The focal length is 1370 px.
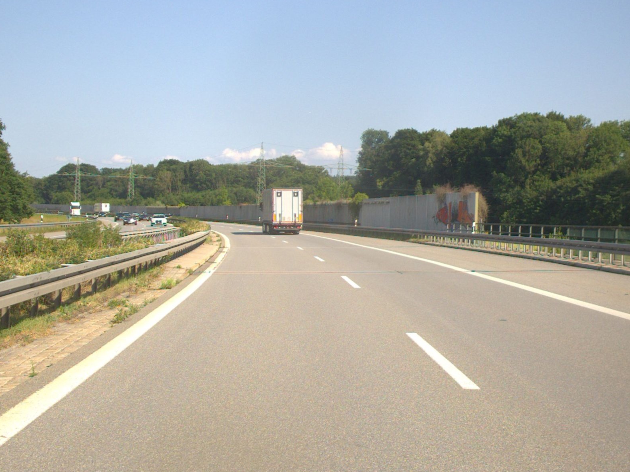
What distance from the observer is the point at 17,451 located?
8.90 meters

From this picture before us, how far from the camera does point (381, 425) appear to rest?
10082 mm

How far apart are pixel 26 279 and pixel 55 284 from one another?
7.05ft

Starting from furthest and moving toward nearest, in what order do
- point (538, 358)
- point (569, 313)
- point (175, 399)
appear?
point (569, 313) > point (538, 358) > point (175, 399)

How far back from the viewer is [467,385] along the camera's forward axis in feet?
40.8

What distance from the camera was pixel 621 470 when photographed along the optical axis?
8.34 metres

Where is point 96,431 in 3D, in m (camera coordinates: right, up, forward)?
(-1.56, -1.39, 9.79)

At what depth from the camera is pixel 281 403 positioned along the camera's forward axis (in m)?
11.2

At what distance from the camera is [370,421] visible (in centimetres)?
1032

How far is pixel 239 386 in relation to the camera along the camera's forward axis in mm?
12348

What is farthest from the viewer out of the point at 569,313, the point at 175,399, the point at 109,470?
the point at 569,313

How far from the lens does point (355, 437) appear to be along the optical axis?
951 cm

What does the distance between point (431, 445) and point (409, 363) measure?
5.14m

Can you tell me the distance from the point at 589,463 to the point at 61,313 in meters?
11.8

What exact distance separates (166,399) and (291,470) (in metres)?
3.46

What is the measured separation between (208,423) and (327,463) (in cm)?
177

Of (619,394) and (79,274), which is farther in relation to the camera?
(79,274)

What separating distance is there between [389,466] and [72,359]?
22.6 feet

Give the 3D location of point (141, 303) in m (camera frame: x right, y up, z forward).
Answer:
(-3.05, -1.19, 24.07)

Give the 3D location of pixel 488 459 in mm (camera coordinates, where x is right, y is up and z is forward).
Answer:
(1101, -1412, 8705)

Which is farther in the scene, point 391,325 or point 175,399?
point 391,325

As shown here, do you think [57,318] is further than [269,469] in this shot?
Yes

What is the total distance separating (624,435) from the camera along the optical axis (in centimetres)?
963
